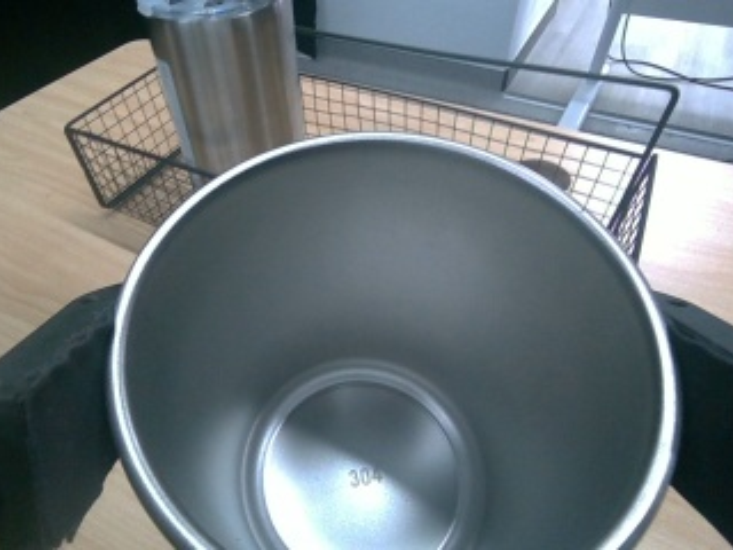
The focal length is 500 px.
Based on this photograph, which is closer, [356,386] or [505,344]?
[505,344]

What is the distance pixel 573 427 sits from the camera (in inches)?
3.40

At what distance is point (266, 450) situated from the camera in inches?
4.27

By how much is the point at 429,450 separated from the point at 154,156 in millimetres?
274

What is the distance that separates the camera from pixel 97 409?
6.7 cm

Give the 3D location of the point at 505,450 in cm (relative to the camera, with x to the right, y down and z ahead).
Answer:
(2.7, 3.4, 9.9)

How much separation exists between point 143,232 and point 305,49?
186.2 centimetres

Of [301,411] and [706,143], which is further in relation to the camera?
[706,143]

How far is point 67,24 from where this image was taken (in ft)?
3.888

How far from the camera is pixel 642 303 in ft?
0.254

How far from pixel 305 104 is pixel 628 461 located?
0.501m

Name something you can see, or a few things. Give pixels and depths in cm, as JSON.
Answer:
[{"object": "steel cup", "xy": [395, 344], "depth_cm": 11.9}]

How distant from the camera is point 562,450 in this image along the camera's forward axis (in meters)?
0.087

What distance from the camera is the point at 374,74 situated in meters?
1.880

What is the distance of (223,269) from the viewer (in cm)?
9.0

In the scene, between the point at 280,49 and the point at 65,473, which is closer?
the point at 65,473

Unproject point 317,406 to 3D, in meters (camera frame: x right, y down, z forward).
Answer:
(-0.012, 0.031, 0.118)

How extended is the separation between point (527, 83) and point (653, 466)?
198.8cm
